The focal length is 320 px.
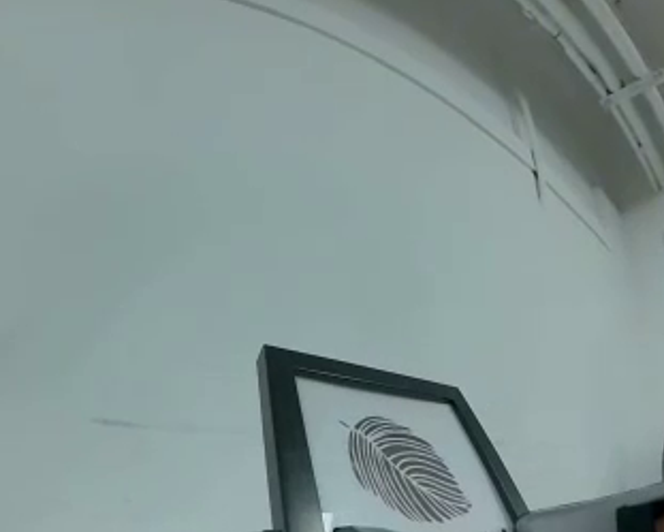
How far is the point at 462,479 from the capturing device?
0.449 feet

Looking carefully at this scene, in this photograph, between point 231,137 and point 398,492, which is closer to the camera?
point 398,492

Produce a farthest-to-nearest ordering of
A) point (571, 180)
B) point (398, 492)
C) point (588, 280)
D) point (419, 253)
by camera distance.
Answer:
point (571, 180)
point (588, 280)
point (419, 253)
point (398, 492)

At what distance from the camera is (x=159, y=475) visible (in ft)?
1.29

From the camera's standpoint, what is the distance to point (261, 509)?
442 millimetres

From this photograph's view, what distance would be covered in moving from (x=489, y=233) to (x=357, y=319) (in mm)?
598

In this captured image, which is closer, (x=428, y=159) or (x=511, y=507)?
(x=511, y=507)

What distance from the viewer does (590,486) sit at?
1021 mm

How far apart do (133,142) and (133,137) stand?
11 mm

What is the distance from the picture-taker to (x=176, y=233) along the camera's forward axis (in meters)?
0.55

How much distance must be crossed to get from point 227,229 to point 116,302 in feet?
0.78

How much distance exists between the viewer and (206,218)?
586mm

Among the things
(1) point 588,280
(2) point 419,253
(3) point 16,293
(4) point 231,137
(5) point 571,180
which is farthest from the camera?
(5) point 571,180

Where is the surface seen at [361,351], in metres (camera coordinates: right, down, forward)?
(0.064, 0.172, 0.648)

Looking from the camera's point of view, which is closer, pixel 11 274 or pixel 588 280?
pixel 11 274

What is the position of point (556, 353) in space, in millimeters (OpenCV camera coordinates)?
(832, 268, 1047)

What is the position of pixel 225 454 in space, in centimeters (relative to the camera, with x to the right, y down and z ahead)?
(-18.0, 30.8, 45.5)

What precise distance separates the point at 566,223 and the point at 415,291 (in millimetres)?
1128

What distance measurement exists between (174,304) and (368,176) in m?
0.54

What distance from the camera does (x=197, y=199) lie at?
0.59 meters

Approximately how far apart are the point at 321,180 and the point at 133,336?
0.50 m

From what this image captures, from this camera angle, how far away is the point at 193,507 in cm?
39.5

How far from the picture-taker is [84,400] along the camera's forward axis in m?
0.39
